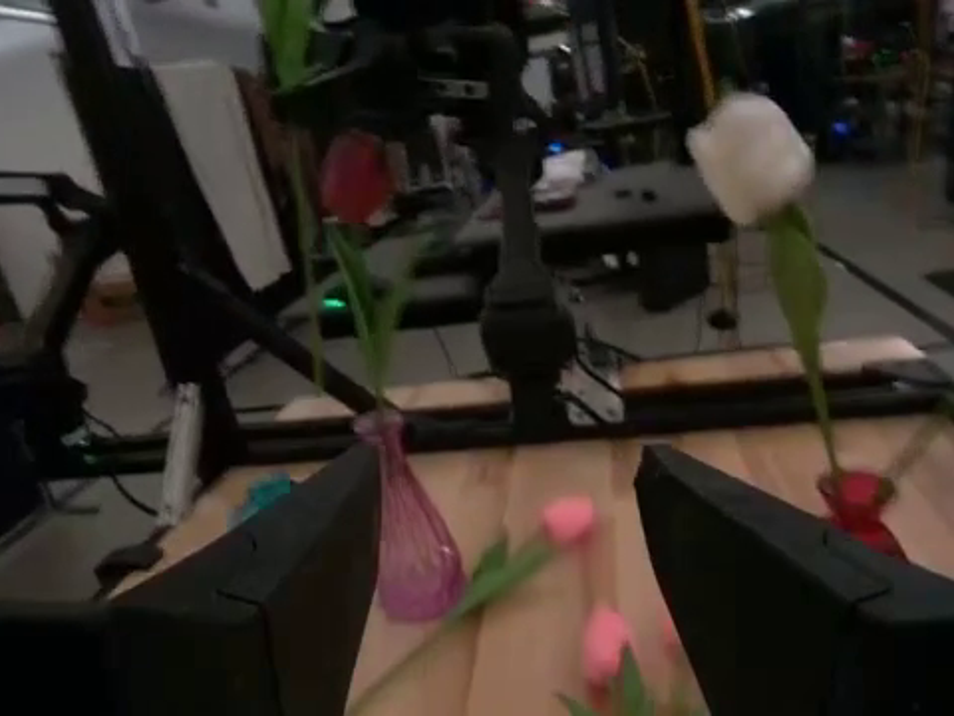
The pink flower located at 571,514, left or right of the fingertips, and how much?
Estimate: 3.1 in right.
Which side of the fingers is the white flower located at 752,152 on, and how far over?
For the white flower located at 752,152: 3.6 in right.
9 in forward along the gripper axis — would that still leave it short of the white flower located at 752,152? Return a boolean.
false
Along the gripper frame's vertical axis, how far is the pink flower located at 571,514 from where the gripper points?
In the tool frame, the vertical correction needed to align with the pink flower located at 571,514 is 9.1 in down.
